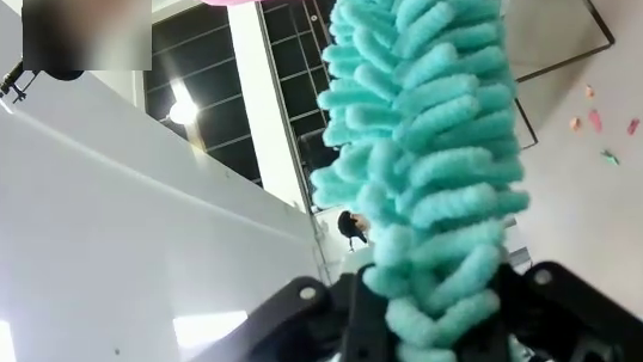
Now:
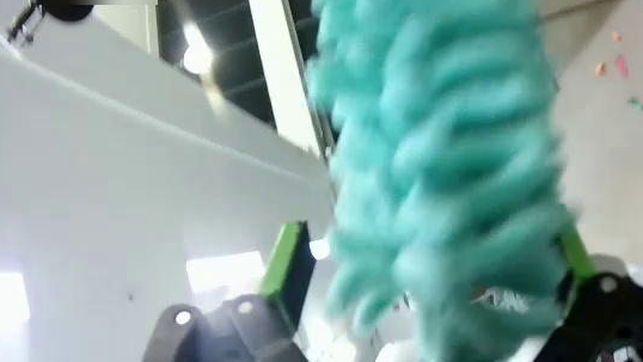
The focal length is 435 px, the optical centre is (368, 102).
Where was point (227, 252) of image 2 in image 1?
[213, 308]
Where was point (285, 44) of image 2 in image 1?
[271, 100]
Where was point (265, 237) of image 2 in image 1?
[250, 296]
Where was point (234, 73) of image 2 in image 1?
[220, 129]
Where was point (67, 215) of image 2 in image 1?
[53, 266]
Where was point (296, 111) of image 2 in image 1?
[282, 168]
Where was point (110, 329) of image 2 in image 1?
out of view
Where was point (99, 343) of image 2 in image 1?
out of view
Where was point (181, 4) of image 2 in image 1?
[167, 58]
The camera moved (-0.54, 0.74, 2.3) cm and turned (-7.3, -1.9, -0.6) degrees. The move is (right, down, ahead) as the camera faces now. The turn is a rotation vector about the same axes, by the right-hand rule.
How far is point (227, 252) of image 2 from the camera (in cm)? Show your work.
Match in image 1: (213, 308)
Lens distortion: too large to triangulate
Estimated depth: about 285.7 cm
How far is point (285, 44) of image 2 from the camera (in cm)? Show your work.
Match in image 1: (271, 100)
Lens distortion: small
Corrected for the turn = (271, 100) rotated by (7.3, 1.9, 0.6) degrees = (286, 43)
Disparity in x = 286 - 285 = 1 px, too small to triangulate
Estimated depth: about 556.7 cm
